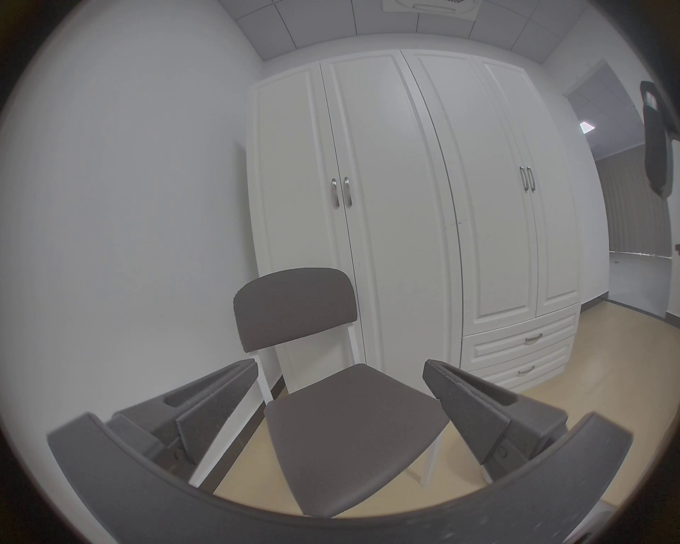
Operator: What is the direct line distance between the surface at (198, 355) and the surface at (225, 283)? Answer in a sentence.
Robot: Taking depth into account, the surface at (198, 355) and the surface at (225, 283) are 13.9 inches apart.
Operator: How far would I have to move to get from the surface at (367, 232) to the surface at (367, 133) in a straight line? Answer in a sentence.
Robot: Taking depth into account, the surface at (367, 232) and the surface at (367, 133) are 15.3 inches apart.
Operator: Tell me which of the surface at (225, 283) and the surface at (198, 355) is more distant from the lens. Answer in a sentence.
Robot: Checking the surface at (225, 283) against the surface at (198, 355), the farther from the camera turns out to be the surface at (225, 283).
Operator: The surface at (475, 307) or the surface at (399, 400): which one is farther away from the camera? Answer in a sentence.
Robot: Checking the surface at (475, 307) against the surface at (399, 400), the farther from the camera turns out to be the surface at (475, 307).
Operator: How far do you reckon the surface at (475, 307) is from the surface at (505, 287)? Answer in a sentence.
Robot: Measured point to point, the surface at (475, 307) and the surface at (505, 287) are 6.1 inches apart.
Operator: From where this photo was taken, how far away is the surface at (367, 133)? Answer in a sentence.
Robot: Along the camera's viewing axis, the surface at (367, 133) is 23.3 inches out.
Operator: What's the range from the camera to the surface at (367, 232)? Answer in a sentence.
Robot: The depth at the surface at (367, 232) is 25.3 inches.
